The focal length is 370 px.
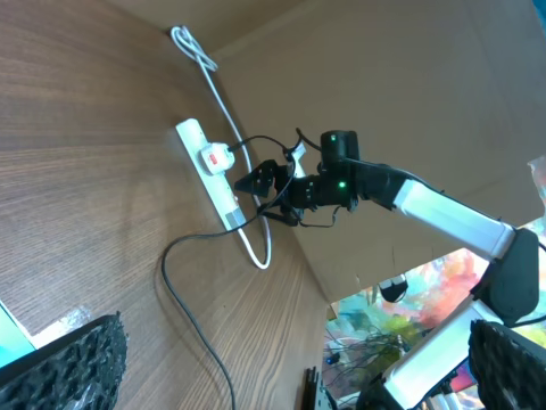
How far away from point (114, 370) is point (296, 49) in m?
0.962

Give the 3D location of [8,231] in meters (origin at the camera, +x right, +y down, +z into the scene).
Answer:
(-0.197, 0.020, 0.292)

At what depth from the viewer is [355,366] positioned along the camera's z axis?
2655mm

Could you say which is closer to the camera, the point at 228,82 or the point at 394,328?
the point at 228,82

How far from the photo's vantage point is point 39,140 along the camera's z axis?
35.6cm

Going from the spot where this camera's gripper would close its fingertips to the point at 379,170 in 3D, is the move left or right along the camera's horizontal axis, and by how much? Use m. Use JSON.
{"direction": "right", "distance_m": 0.164}

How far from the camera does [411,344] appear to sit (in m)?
2.680

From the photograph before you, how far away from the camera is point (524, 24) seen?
83.3cm

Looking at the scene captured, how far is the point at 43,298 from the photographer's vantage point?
293mm

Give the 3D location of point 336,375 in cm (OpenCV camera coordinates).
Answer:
(46.6, 124.9, 266.6)

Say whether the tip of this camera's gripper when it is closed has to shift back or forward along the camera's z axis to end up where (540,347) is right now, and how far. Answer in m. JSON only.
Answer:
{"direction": "back", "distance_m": 0.024}

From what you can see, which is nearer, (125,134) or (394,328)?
(125,134)

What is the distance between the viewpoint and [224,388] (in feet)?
1.467

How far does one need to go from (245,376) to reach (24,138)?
1.230ft

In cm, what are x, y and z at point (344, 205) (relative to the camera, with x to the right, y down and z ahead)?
(12.1, 0.1, 61.9)

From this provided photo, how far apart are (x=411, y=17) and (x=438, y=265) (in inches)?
81.27

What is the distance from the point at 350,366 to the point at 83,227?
2696 millimetres

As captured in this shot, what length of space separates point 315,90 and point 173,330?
73.7cm

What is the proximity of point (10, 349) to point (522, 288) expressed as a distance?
0.565 m

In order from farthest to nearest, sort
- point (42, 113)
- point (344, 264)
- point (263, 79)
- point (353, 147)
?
point (344, 264) > point (263, 79) > point (353, 147) > point (42, 113)

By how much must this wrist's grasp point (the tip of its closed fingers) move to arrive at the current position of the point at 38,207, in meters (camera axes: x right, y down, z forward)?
(-0.202, -0.032, 0.229)

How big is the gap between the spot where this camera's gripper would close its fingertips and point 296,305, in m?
0.739

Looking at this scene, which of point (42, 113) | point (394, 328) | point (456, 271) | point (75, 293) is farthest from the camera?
point (394, 328)

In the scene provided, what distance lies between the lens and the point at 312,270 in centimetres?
107.0

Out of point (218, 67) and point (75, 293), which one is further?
point (218, 67)

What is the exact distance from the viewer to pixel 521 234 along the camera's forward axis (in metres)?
0.493

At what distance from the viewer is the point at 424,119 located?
923 mm
